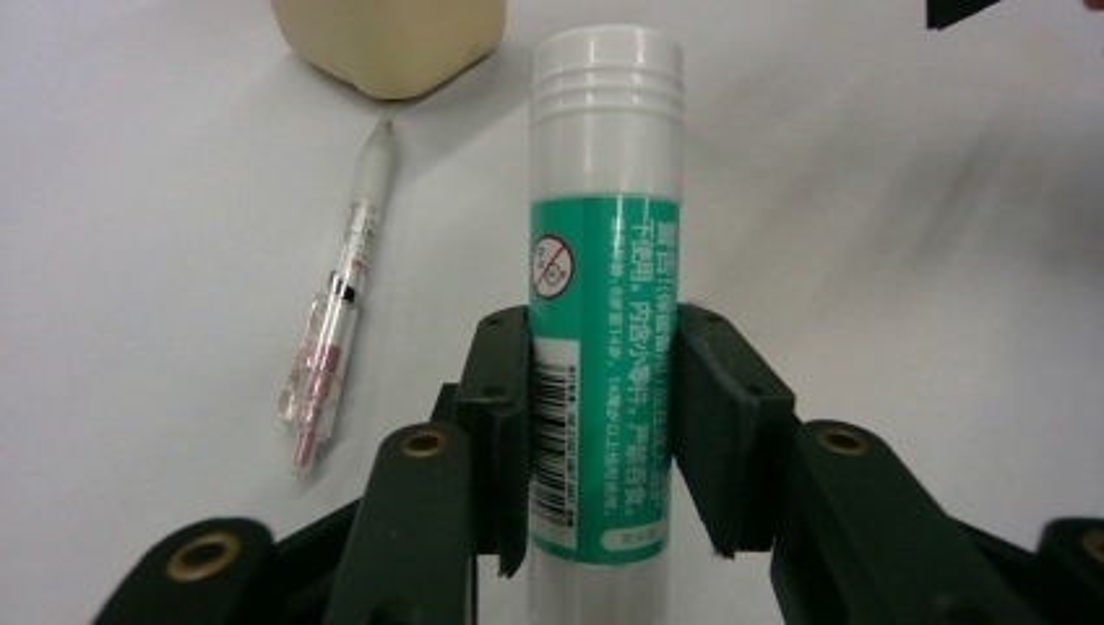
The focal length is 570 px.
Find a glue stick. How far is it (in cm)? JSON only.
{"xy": [607, 69], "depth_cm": 7.6}
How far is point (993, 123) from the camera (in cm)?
26.6
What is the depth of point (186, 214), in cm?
20.8
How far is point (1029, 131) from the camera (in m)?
0.264
